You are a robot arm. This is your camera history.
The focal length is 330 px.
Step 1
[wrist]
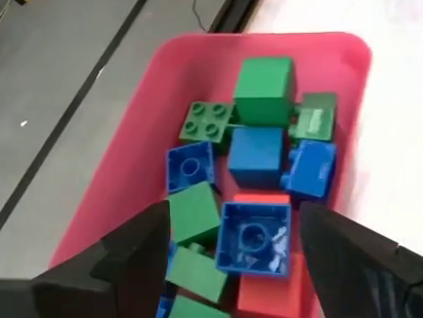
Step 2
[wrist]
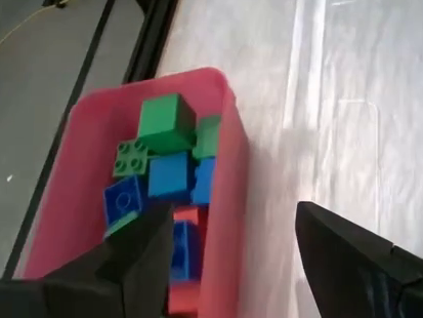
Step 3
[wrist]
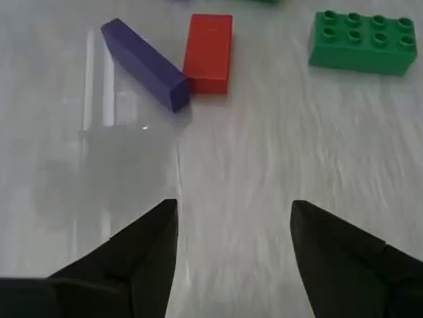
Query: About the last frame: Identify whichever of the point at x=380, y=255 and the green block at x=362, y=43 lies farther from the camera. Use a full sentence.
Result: Measured from the camera, the farther of the point at x=380, y=255 and the green block at x=362, y=43 is the green block at x=362, y=43.
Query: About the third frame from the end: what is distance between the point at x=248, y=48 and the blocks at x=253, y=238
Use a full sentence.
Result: The vector from the point at x=248, y=48 to the blocks at x=253, y=238 has a length of 11.4 centimetres.
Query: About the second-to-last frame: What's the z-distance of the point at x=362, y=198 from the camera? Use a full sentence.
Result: Looking through the camera, the point at x=362, y=198 is about 20.8 centimetres away.
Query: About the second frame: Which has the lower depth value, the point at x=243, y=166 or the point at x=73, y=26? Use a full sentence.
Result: The nearer to the camera, of the point at x=243, y=166 and the point at x=73, y=26, is the point at x=243, y=166.
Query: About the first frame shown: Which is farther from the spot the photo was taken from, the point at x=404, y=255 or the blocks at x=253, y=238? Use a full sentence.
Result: For the point at x=404, y=255 versus the blocks at x=253, y=238, the deeper object is the blocks at x=253, y=238.
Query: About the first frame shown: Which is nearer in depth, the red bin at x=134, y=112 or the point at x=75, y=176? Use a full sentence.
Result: Checking the red bin at x=134, y=112 against the point at x=75, y=176, the one with less depth is the red bin at x=134, y=112.
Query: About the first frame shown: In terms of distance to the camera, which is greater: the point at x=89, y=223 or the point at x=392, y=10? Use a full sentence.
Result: Of the point at x=89, y=223 and the point at x=392, y=10, the one sitting further away is the point at x=392, y=10.
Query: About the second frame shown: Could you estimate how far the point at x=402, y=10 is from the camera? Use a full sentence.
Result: Looking through the camera, the point at x=402, y=10 is about 24.8 centimetres away.
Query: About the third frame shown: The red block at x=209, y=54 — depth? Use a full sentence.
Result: The distance between the lens and the red block at x=209, y=54 is 22.4 centimetres.
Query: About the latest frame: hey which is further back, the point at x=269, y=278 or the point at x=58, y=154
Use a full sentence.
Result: Ranking the point at x=269, y=278 and the point at x=58, y=154 by depth, the farther comes out as the point at x=58, y=154.
